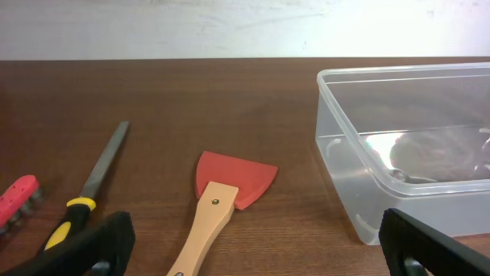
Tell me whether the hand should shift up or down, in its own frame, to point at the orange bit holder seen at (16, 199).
down

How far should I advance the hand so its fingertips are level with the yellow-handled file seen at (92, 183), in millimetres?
about 164 millimetres

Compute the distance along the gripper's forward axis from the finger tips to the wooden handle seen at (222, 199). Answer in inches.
about 5.5 inches

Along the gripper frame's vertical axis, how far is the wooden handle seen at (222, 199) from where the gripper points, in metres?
down by 0.109 metres

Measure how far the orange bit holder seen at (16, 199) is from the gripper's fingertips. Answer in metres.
about 0.298 metres

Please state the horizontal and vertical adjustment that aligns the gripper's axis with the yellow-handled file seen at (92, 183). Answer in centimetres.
left by 18.6 centimetres; down by 10.8 centimetres

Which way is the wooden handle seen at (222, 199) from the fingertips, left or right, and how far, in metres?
left by 0.038 metres

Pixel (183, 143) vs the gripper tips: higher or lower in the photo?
higher

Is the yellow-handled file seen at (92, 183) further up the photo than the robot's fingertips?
yes

